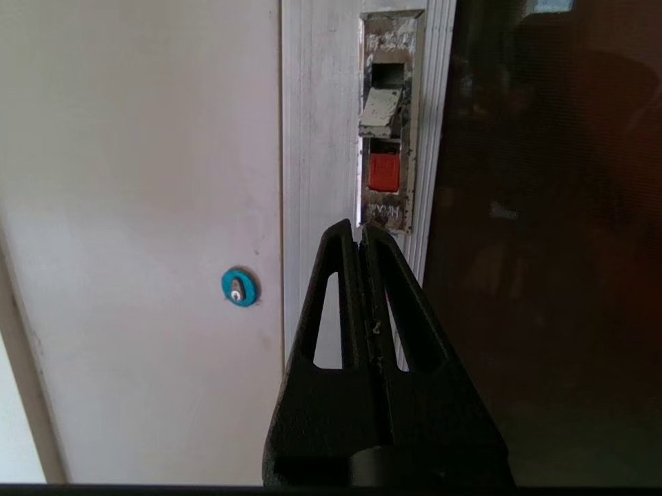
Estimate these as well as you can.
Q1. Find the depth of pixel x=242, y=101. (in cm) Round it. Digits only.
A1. 45

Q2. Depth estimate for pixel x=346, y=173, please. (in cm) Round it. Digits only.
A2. 42

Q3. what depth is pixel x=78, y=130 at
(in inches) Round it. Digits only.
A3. 22

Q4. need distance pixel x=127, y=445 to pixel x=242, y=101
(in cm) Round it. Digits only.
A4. 65

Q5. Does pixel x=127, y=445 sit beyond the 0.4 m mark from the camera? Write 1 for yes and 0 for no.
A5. 1

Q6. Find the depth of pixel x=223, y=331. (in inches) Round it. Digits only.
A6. 23

